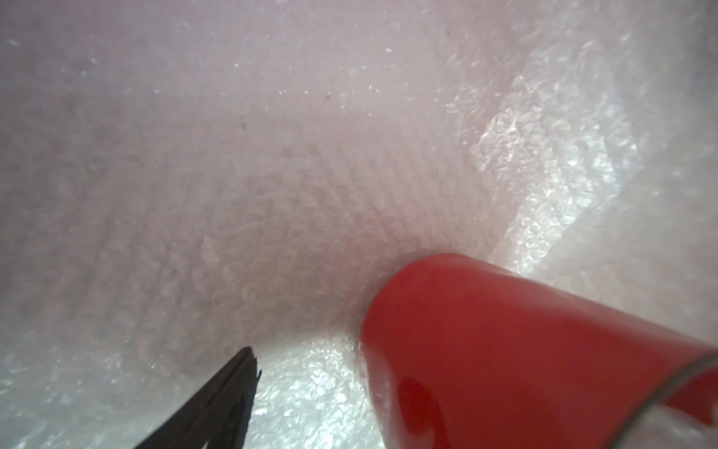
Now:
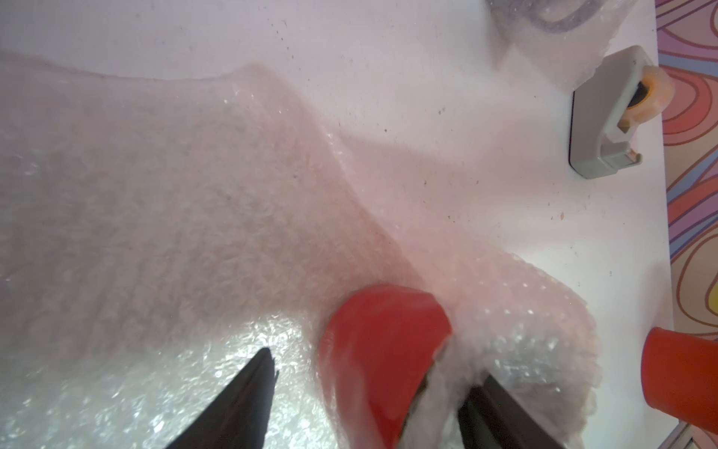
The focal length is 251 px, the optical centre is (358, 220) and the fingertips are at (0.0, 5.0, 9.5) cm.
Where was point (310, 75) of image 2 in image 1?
out of view
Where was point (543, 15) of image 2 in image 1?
out of view
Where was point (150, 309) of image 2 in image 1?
[167, 245]
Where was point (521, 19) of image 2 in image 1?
out of view
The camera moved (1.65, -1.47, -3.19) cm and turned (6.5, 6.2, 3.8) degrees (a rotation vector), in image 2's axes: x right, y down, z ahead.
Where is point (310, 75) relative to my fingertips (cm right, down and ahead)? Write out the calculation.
Match in image 1: out of view, so can't triangulate
Estimated depth ≈ 14.4 cm
Right of the camera ≈ -2.8 cm
Down from the camera ≈ -7.8 cm
Offset = (right, down, depth) − fingertips = (-2.8, -7.8, 14.4) − (0.0, 5.0, 9.5) = (-2.8, -12.8, 4.9) cm
Between the fingers? no
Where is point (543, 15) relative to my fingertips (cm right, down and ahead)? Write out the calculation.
Match in image 1: out of view, so can't triangulate
Estimated depth ≈ 19.2 cm
Right of the camera ≈ 14.2 cm
Down from the camera ≈ -14.7 cm
Offset = (right, down, depth) − fingertips = (14.2, -14.7, 19.2) − (0.0, 5.0, 9.5) = (14.2, -19.7, 9.7) cm
Between the fingers? no
